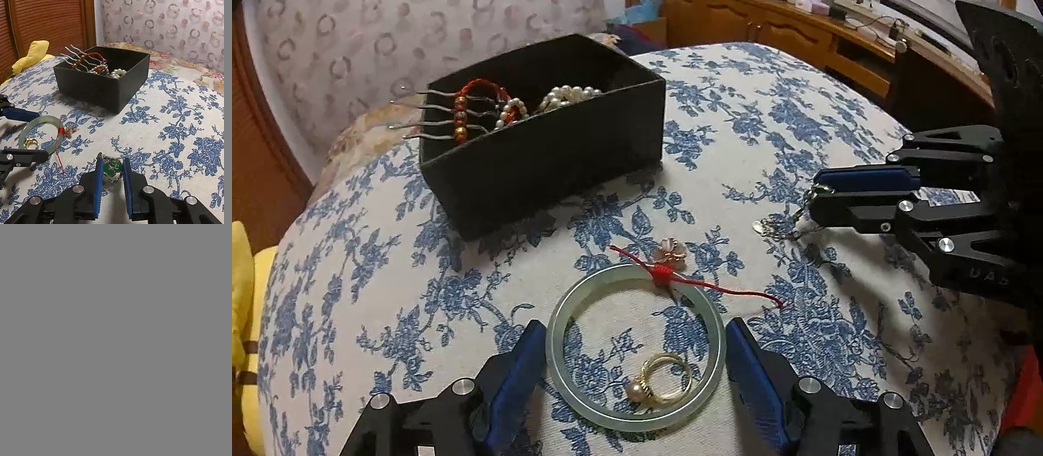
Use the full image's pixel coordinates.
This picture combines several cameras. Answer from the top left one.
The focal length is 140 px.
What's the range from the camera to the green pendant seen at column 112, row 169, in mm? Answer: 115 mm.
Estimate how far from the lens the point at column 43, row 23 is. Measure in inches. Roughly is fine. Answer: 32 in.
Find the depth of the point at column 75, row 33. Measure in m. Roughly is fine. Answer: 1.13 m.
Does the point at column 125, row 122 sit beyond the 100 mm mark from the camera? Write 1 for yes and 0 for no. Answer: 1
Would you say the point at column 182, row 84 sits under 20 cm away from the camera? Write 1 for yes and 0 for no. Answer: 0
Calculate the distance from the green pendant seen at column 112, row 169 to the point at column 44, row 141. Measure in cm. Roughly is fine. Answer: 11 cm.
